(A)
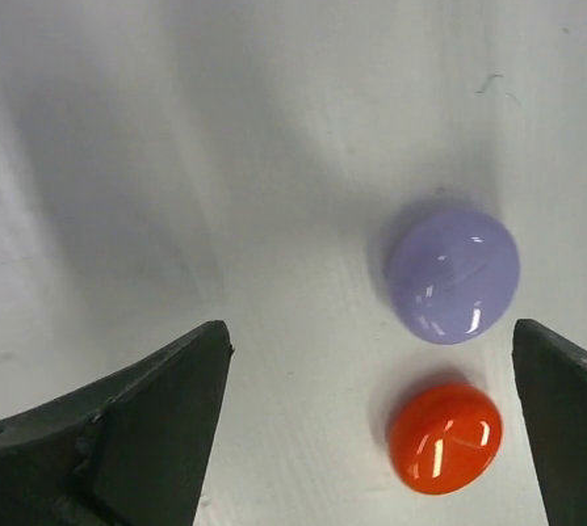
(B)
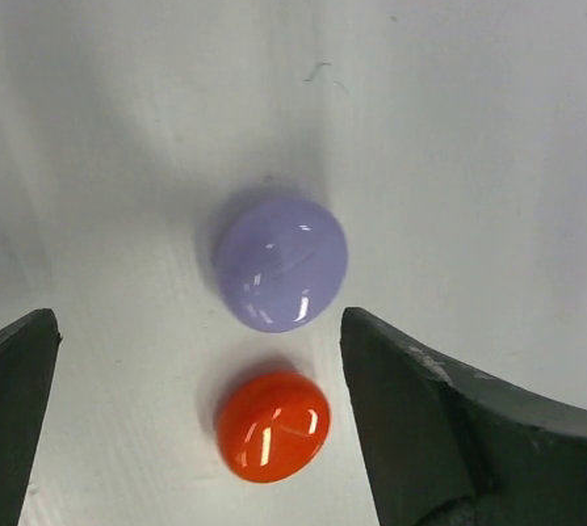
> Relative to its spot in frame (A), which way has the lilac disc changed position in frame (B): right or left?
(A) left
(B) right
A
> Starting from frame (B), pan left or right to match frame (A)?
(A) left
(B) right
A
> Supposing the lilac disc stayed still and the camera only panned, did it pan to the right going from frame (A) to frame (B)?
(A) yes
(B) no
A
